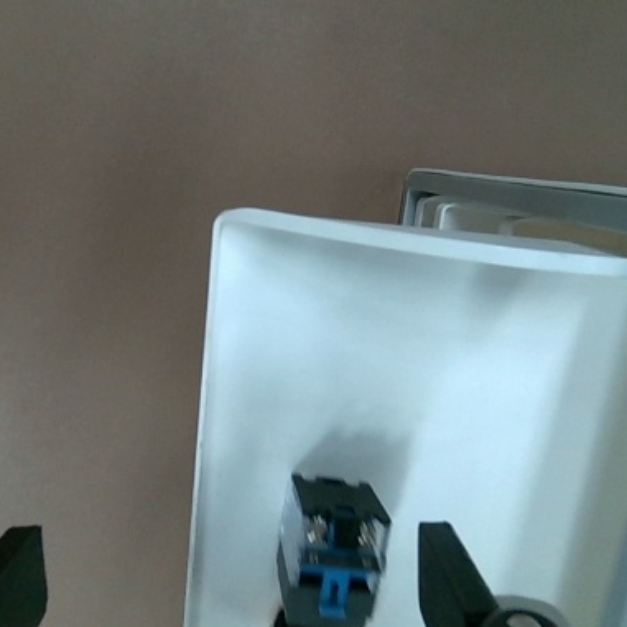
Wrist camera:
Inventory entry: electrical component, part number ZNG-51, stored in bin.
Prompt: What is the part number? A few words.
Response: Part number ZNG-51

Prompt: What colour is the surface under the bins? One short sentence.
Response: The surface is brown.

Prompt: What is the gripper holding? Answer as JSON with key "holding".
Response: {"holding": null}

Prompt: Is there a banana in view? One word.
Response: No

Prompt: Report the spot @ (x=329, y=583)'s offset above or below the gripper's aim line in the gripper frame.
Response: down: 3.3 centimeters

